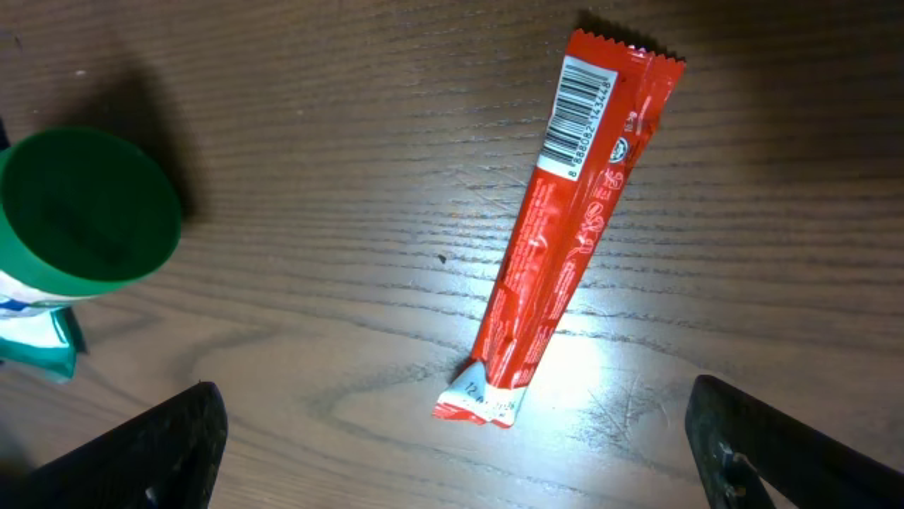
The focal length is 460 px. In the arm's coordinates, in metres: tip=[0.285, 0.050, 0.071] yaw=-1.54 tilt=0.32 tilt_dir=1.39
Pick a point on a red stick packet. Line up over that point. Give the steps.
Red stick packet: pixel (567, 242)
Where the gripper would land: (514, 282)
Offset right in the picture ≈ 0.016 m
Offset up in the picture ≈ 0.015 m
Picture right, in the arm's axes = (cos(yaw), sin(yaw)) = (cos(-1.54), sin(-1.54)) = (0.031, -1.000)
Picture up, in the arm's axes = (-sin(yaw), cos(yaw)) = (1.000, 0.031)
Move = offset right × picture right + offset up × picture up = 0.016 × (0.031, -1.000) + 0.015 × (1.000, 0.031) = (0.015, -0.016) m
Goal = tip + move = (0.285, 0.050) + (0.015, -0.016) = (0.300, 0.034) m
Distance to move = √(0.015² + (-0.016)²) = 0.022 m
Lined up before moving (within 0.02 m)? 0.022 ≥ 0.02, so no
